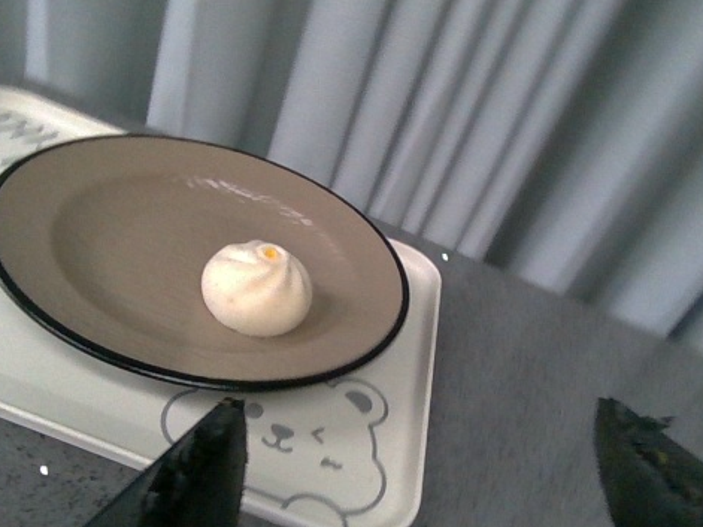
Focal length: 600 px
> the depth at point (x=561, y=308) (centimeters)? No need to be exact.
54 centimeters.
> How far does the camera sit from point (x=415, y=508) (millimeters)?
287 millimeters.
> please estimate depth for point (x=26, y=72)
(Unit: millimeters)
520 millimeters.
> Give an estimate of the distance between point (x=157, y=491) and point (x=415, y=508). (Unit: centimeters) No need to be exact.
24 centimeters.
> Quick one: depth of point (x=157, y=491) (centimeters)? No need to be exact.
7 centimeters.
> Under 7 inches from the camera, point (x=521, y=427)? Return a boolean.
False
